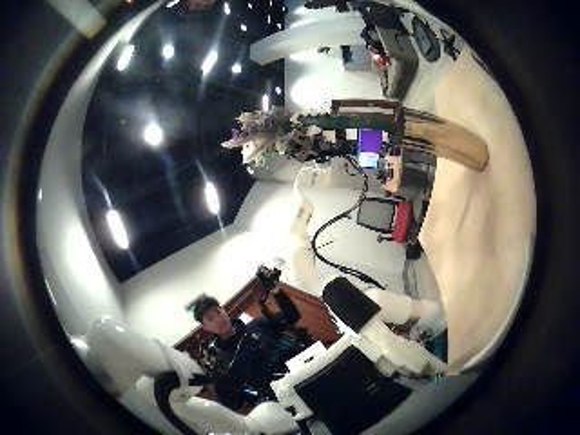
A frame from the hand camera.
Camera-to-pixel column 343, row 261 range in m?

2.09

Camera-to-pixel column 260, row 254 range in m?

2.63

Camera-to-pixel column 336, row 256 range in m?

2.17

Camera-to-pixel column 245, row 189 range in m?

3.94

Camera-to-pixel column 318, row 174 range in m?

0.61

